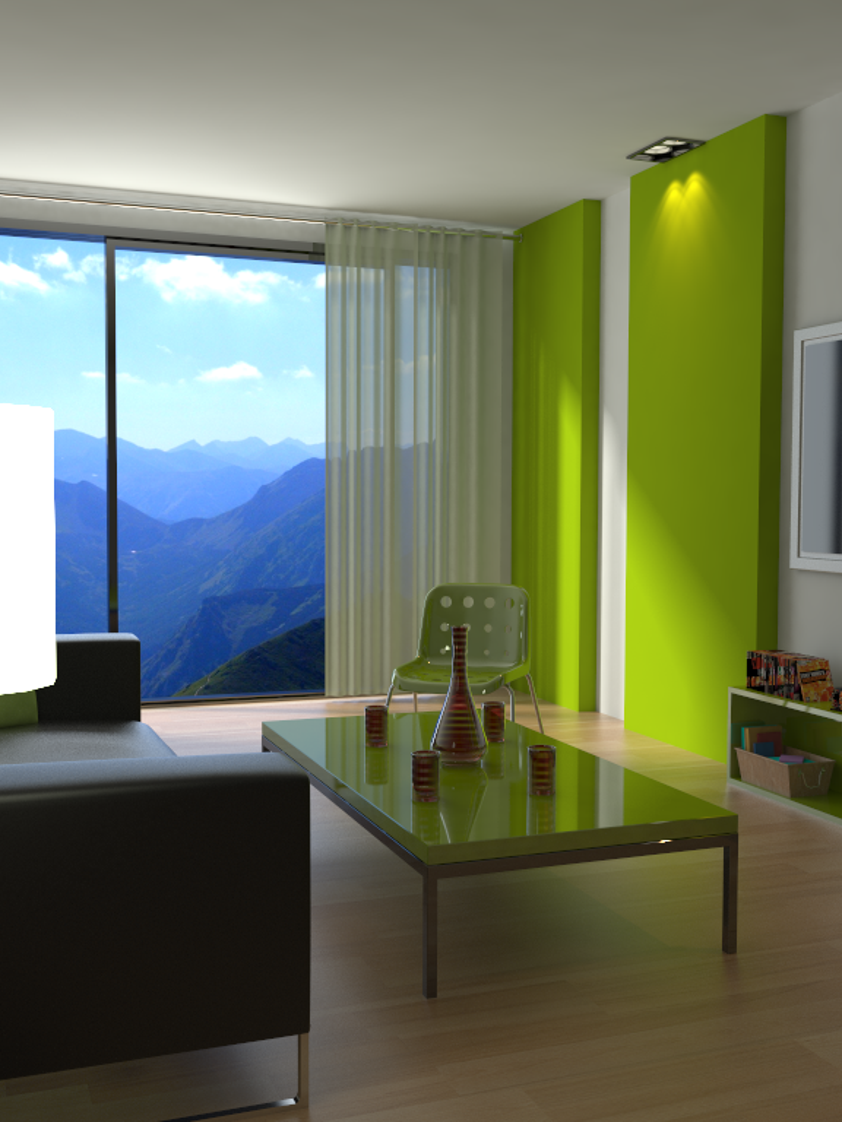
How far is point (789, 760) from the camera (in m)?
4.854
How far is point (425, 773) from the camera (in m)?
3.276
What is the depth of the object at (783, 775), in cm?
492.8
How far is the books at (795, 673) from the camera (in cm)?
489.3
